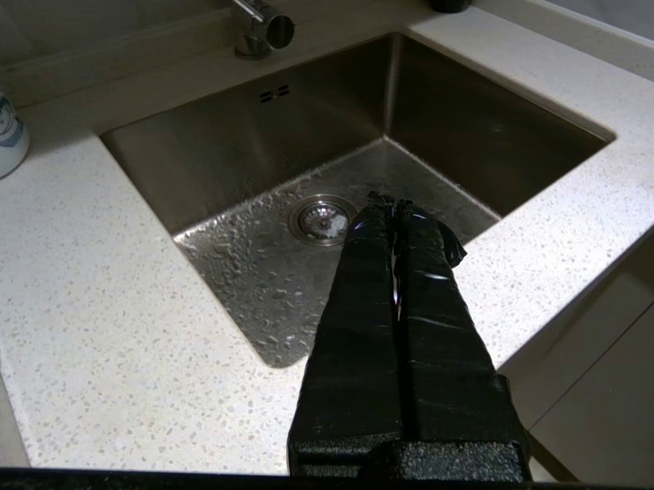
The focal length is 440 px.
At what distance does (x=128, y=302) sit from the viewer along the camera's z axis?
0.37m

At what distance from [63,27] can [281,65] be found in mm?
275

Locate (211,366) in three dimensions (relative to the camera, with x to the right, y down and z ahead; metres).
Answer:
(-0.085, 0.091, 0.332)

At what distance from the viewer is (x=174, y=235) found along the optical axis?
2.290 ft

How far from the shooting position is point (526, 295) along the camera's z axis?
37.3cm

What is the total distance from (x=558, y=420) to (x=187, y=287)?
87.8 cm

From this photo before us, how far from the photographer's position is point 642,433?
2.414 feet

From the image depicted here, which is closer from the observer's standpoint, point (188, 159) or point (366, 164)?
point (188, 159)

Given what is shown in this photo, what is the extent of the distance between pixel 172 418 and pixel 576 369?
754 mm

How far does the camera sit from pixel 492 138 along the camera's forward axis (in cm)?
68.7

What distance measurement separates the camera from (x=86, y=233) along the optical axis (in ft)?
1.39

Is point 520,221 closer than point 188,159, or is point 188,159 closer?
point 520,221

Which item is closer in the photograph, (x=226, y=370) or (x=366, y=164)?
(x=226, y=370)

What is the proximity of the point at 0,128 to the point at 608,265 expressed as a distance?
606mm

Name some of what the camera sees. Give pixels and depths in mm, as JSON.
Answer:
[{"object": "sink", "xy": [251, 150], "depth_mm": 707}]

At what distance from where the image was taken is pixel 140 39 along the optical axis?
2.004 ft

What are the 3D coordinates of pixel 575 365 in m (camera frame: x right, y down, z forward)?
(0.454, 0.222, 0.785)

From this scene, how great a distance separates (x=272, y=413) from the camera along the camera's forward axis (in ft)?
1.01
